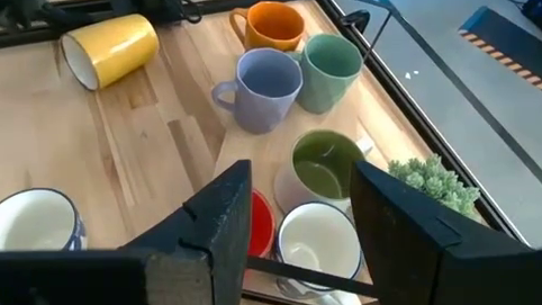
Query: If a robot used the red mug at <261, 212>'s position as its estimate of where the white mug at <32, 223> is, which way would that estimate be off in the image, right or left?
Result: Right
Query: To push the white mug at <32, 223> off the nearer of the photo's left and right edges, which side of it do I poke, right or left?
Result: Right
